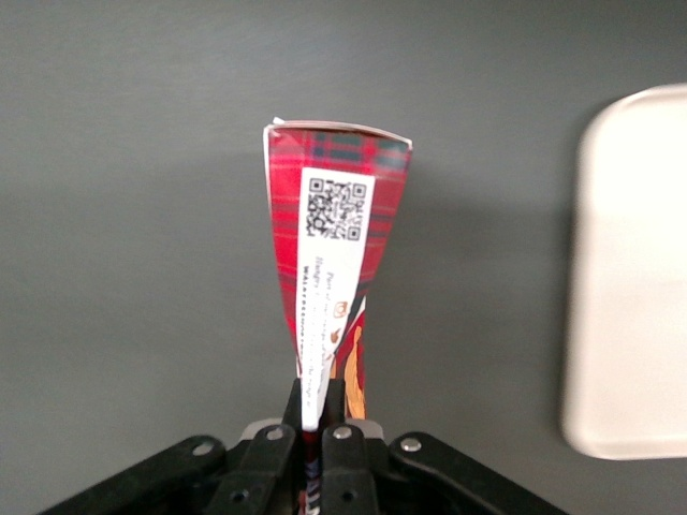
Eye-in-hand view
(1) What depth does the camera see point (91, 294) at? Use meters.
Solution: 0.300 m
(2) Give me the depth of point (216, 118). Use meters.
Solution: 0.266 m
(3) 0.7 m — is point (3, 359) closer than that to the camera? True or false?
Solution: true
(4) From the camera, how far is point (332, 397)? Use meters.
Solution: 0.139 m
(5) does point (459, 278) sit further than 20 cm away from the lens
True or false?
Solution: true
